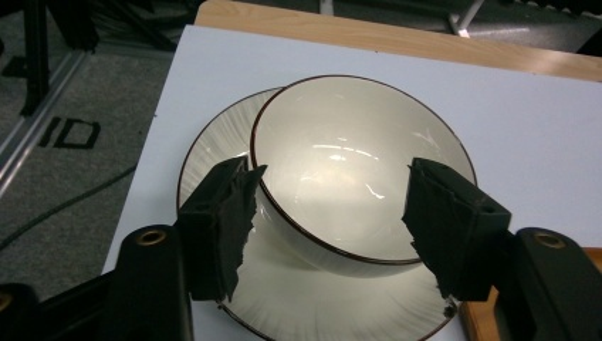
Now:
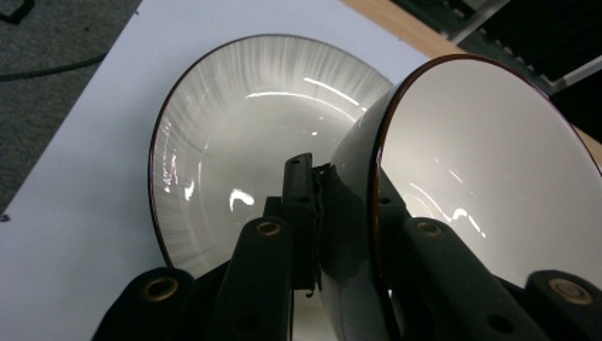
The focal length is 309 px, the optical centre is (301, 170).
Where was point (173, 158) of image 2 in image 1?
hidden
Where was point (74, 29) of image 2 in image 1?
[131, 136]
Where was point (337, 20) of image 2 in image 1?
[313, 58]
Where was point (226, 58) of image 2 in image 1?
[220, 126]
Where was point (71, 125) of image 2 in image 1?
[127, 210]
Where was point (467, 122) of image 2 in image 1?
[427, 108]
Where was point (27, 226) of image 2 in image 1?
hidden
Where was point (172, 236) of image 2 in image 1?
hidden
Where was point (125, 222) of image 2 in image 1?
hidden
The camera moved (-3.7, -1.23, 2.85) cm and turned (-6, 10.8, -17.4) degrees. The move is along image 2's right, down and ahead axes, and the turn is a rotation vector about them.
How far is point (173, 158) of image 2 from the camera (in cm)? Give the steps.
In image 1: hidden, so can't triangulate
Depth by eye: about 13.2 cm
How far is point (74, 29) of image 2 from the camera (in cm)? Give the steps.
In image 1: (131, 136)
Lens distortion: small
Without the rotation = (131, 136) rotated by (6, -10.8, 17.4) degrees = (67, 29)
Disparity in x = 67 - 74 = -7 px, too small to triangulate
Depth by eye: about 81.9 cm
